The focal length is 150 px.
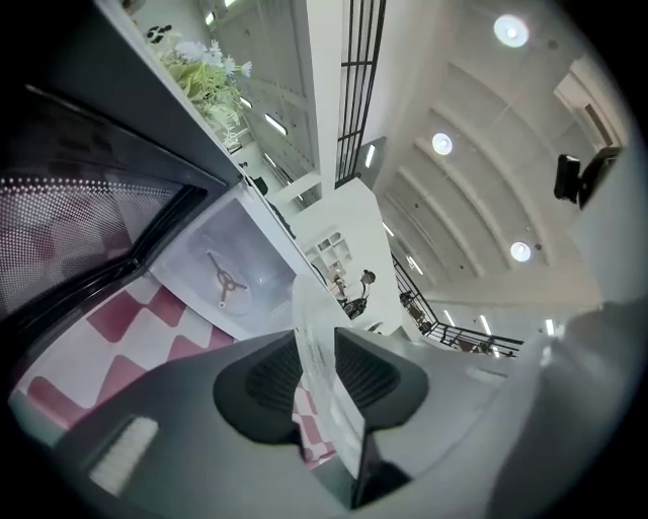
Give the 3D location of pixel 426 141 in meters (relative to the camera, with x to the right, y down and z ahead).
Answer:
(3.384, -3.682, 3.542)

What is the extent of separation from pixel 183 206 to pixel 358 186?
4.66 meters

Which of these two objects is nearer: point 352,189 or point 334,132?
point 334,132

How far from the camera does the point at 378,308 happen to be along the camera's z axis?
11.063 feet

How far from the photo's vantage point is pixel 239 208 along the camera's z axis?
0.21 m

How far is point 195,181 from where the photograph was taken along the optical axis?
0.324ft

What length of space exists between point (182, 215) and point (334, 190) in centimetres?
442.3

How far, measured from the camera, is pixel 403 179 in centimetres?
513.0

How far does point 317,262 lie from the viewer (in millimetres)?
3199

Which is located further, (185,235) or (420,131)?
(420,131)

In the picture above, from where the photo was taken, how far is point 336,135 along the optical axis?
8.109 feet

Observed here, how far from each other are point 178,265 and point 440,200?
20.941 ft

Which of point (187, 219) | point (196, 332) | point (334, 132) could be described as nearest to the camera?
point (187, 219)

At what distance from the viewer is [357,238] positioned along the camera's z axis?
12.015 ft

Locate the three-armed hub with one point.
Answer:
(224, 279)

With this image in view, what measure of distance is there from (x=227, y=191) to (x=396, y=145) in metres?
5.66

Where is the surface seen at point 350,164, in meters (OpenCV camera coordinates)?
(0.880, -2.632, 3.890)

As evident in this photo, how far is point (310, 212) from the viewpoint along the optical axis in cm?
392.4
